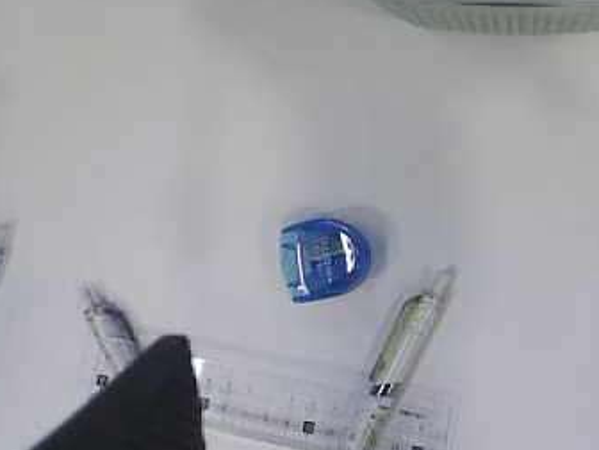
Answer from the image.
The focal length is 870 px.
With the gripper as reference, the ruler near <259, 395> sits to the left.
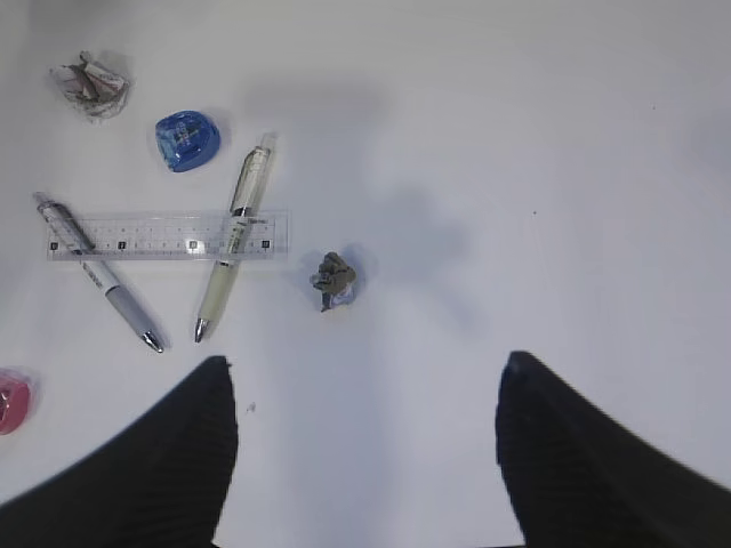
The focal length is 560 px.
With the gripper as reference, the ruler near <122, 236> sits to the left.
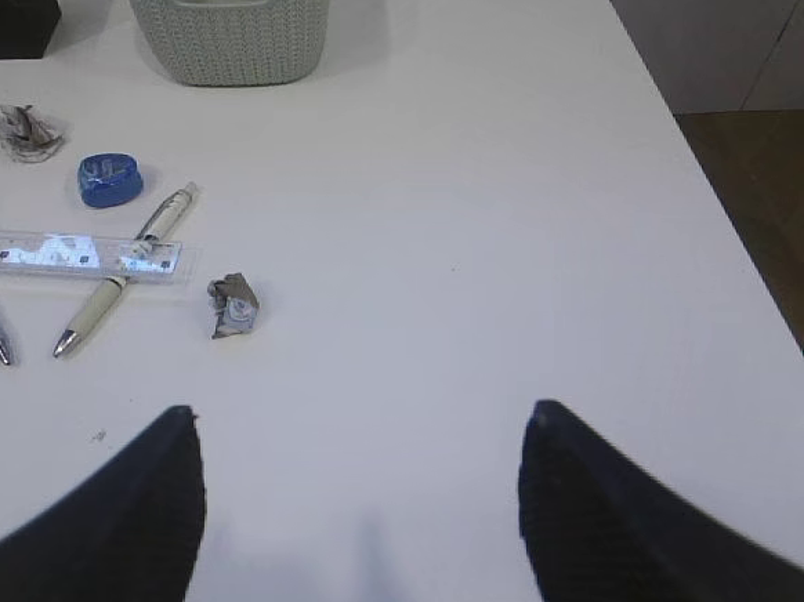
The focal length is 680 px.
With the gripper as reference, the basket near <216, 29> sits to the left.
